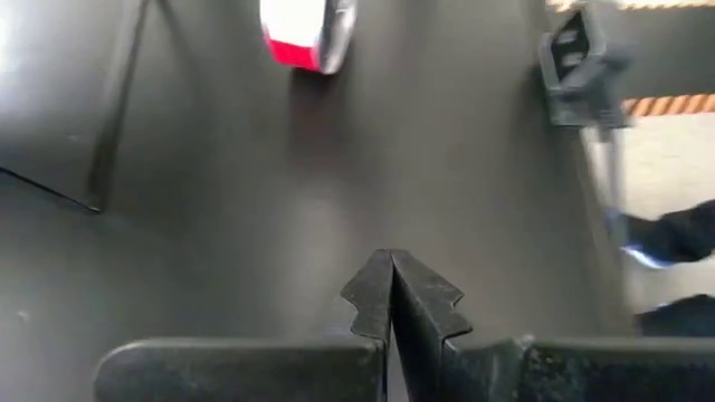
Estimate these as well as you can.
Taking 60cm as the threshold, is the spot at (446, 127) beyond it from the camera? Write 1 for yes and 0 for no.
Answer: 0
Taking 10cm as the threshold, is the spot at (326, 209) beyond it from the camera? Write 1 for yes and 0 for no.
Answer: 1
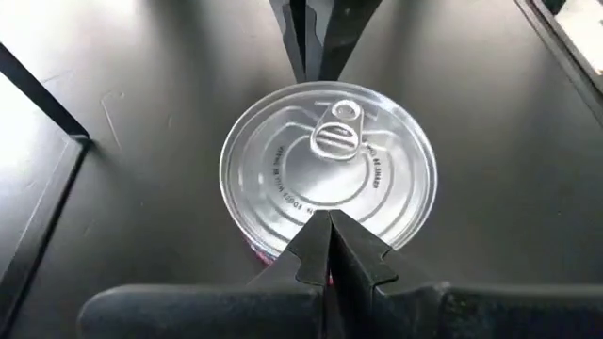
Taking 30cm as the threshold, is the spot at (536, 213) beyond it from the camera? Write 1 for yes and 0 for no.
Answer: 0
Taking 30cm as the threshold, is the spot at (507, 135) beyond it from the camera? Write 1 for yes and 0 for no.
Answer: 0
